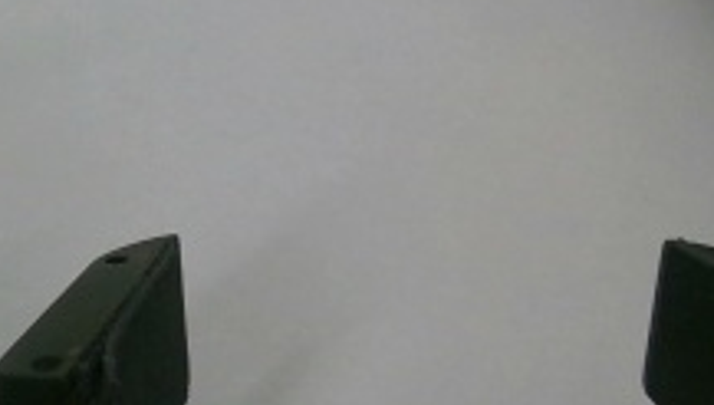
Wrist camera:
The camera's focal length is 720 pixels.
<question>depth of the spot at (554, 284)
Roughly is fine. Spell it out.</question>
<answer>Eight inches.</answer>
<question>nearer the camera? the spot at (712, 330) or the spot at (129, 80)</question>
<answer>The spot at (712, 330).</answer>
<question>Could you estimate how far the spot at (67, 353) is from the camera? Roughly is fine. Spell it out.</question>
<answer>Three inches.</answer>
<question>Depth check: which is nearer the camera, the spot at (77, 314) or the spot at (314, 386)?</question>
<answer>The spot at (77, 314).</answer>
